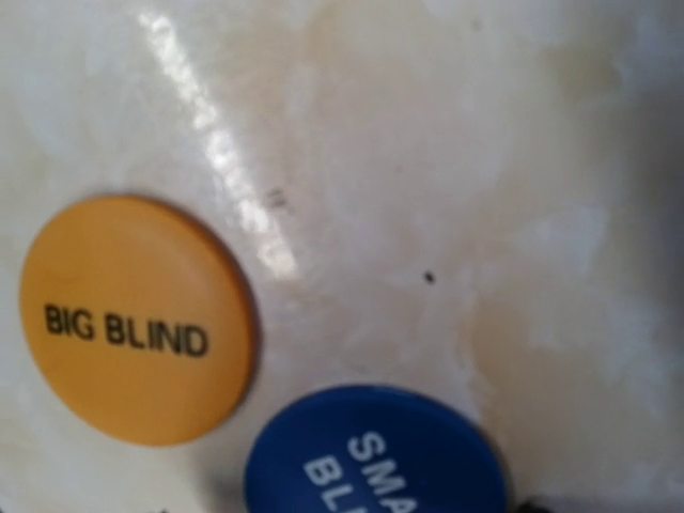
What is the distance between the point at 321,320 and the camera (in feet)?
0.29

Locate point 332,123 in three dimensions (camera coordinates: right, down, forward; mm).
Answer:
(-1, -20, 82)

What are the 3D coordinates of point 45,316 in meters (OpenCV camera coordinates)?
(-0.056, 0.011, 0.097)

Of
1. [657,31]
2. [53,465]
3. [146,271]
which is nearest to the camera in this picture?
[657,31]

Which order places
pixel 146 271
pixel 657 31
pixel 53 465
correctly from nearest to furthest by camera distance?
1. pixel 657 31
2. pixel 146 271
3. pixel 53 465

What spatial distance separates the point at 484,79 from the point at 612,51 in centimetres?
2.0

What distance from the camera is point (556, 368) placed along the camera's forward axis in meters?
0.08

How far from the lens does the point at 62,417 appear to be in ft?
0.35

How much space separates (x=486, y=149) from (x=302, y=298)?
1.48 inches

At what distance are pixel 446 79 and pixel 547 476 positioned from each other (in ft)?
0.23

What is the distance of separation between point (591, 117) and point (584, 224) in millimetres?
16

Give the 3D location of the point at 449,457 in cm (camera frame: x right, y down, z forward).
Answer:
(1.9, 3.4, 8.9)

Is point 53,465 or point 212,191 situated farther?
point 53,465

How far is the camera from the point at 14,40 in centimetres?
8.8

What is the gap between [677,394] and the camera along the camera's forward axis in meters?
0.08

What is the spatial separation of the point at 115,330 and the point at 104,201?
2.3 centimetres

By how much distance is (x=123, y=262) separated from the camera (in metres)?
0.09

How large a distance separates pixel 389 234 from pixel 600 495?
0.201ft

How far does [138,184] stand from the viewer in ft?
0.29

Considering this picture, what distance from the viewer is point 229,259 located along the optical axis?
3.51 inches

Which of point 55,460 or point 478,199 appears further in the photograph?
point 55,460

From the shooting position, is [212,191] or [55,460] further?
[55,460]

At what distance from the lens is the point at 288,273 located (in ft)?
0.29
